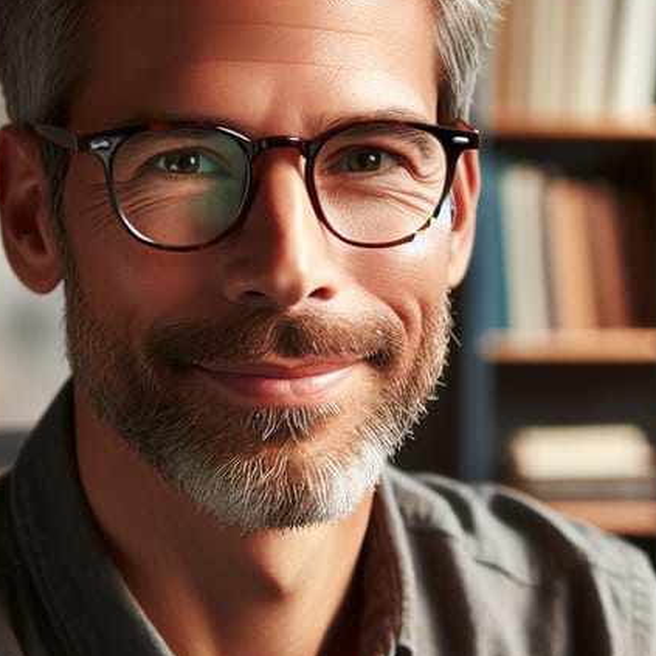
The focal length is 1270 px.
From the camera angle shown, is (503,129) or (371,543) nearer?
(371,543)

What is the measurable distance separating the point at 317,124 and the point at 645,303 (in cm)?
214

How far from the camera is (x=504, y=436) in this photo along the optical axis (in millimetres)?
3315

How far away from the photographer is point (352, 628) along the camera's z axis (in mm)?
1130

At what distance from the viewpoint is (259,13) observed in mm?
938

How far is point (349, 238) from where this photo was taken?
96 centimetres

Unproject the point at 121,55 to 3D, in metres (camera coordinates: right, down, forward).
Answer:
(-0.15, -0.20, 0.97)

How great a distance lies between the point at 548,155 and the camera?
3.17 metres

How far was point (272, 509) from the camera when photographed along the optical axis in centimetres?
94

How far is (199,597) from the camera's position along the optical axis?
3.35ft

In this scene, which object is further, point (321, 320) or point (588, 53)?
point (588, 53)

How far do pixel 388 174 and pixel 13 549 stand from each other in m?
0.42

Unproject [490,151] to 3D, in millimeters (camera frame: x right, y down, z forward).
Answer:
(384, -416, 2998)

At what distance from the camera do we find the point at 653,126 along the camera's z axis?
9.21 feet

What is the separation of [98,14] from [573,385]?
2.49m

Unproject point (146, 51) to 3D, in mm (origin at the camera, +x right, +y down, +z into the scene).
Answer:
(-134, -204, 952)

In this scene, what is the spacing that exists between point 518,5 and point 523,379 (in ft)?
3.22

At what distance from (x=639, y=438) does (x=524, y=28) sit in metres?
0.96

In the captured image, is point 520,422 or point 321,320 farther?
point 520,422

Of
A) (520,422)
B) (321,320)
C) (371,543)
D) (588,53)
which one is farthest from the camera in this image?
(520,422)

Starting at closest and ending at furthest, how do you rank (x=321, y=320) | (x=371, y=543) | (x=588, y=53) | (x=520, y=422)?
(x=321, y=320) < (x=371, y=543) < (x=588, y=53) < (x=520, y=422)

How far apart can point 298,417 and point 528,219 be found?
2.00m

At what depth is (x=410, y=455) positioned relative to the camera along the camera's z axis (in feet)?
10.8
